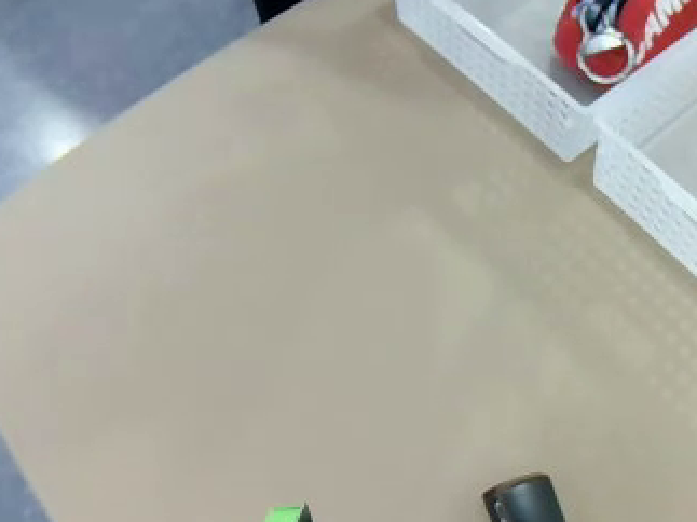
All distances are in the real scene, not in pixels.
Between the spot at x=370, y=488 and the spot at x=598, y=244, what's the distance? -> approx. 22 centimeters
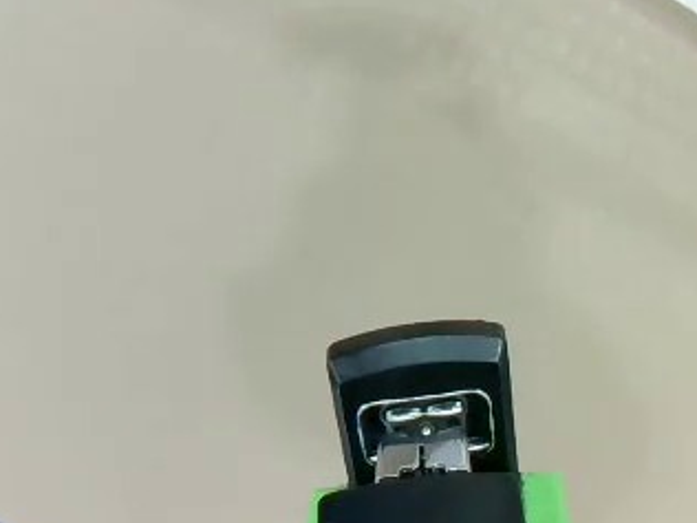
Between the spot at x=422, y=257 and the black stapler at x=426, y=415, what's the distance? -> approx. 25 centimeters
